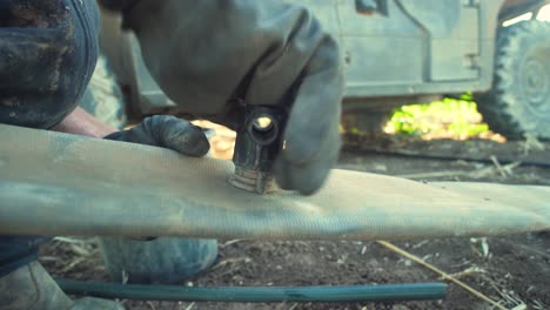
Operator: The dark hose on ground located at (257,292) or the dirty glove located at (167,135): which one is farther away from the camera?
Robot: The dark hose on ground is more distant.
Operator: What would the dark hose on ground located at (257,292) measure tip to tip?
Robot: Probably 59.6cm.
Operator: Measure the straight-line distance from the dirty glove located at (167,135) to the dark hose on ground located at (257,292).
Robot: Somewhere around 32.7cm.
